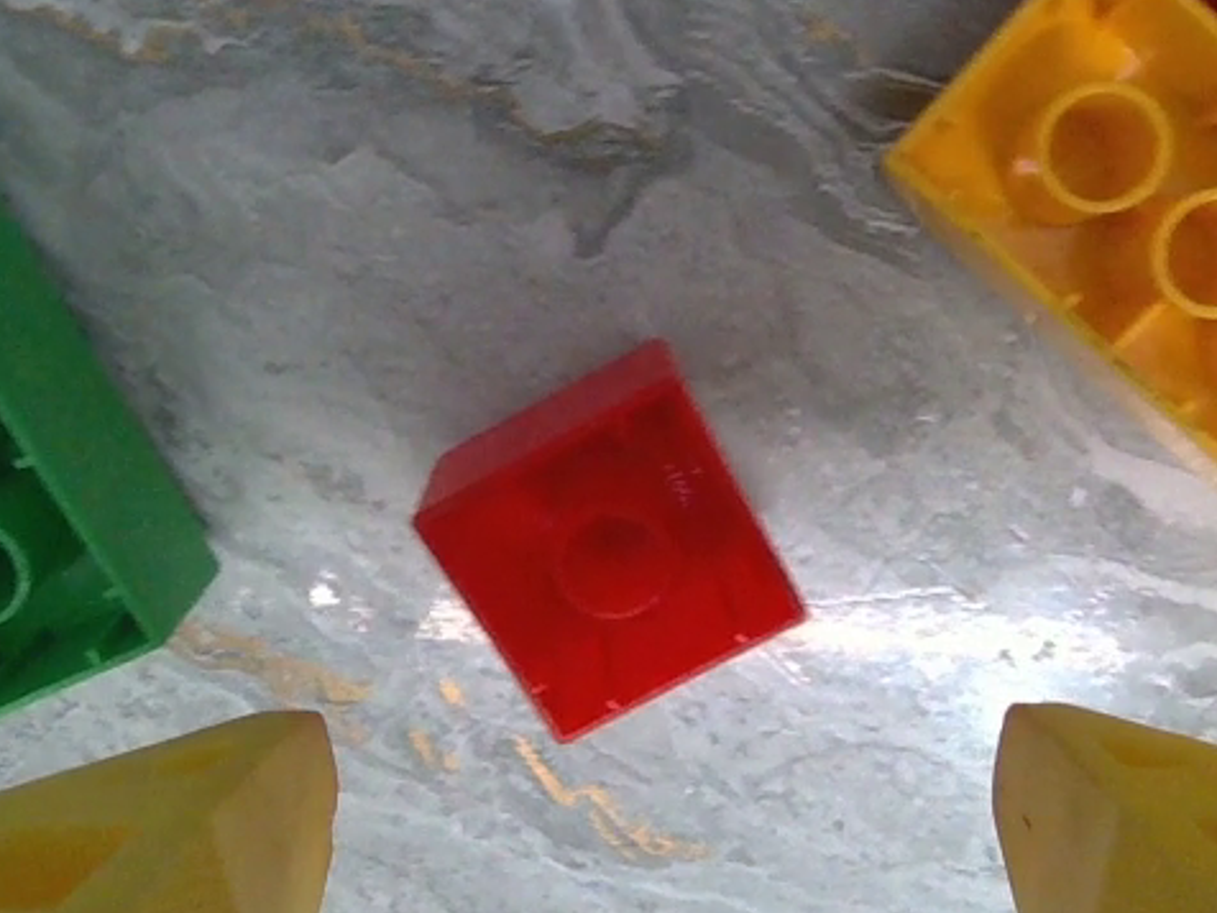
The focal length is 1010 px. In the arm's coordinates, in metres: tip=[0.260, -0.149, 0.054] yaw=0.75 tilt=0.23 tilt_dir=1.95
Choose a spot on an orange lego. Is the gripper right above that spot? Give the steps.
Orange lego: at (1121, 157)
Spot straight below the gripper: (645, 665)
Error right in the picture: about 0.050 m
Error up in the picture: about 0.055 m
Picture right, in the arm's axes = (cos(yaw), sin(yaw)) = (cos(0.75), sin(0.75)) = (0.732, 0.682)
Picture up, in the arm's axes = (-sin(yaw), cos(yaw)) = (-0.682, 0.732)
Move = error right * picture right + error up * picture up = 0.050 * (0.732, 0.682) + 0.055 * (-0.682, 0.732) = (-0.001, 0.074) m
New position = tip + move = (0.260, -0.149) + (-0.001, 0.074) = (0.259, -0.075) m
Length of the move = sqrt((-0.001)^2 + 0.074^2) = 0.074 m
Lined up (within 0.02 m)? 0.074 >= 0.02, so no
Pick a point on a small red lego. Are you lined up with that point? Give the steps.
Small red lego: at (591, 528)
Spot straight below the gripper: (645, 665)
Error right in the picture: about -0.006 m
Error up in the picture: about 0.017 m
Picture right, in the arm's axes = (cos(yaw), sin(yaw)) = (cos(0.75), sin(0.75)) = (0.732, 0.682)
Picture up, in the arm's axes = (-sin(yaw), cos(yaw)) = (-0.682, 0.732)
Move = error right * picture right + error up * picture up = -0.006 * (0.732, 0.682) + 0.017 * (-0.682, 0.732) = (-0.016, 0.008) m
New position = tip + move = (0.260, -0.149) + (-0.016, 0.008) = (0.244, -0.141) m
Length of the move = sqrt((-0.016)^2 + 0.008^2) = 0.018 m
Lined up (within 0.02 m)? 0.018 < 0.02, so yes
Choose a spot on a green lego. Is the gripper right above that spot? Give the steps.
Green lego: at (11, 546)
Spot straight below the gripper: (645, 665)
Error right in the picture: about -0.067 m
Error up in the picture: about 0.016 m
Picture right, in the arm's axes = (cos(yaw), sin(yaw)) = (cos(0.75), sin(0.75)) = (0.732, 0.682)
Picture up, in the arm's axes = (-sin(yaw), cos(yaw)) = (-0.682, 0.732)
Move = error right * picture right + error up * picture up = -0.067 * (0.732, 0.682) + 0.016 * (-0.682, 0.732) = (-0.060, -0.034) m
New position = tip + move = (0.260, -0.149) + (-0.060, -0.034) = (0.200, -0.183) m
Length of the move = sqrt((-0.060)^2 + (-0.034)^2) = 0.069 m
Lined up (within 0.02 m)? 0.069 >= 0.02, so no
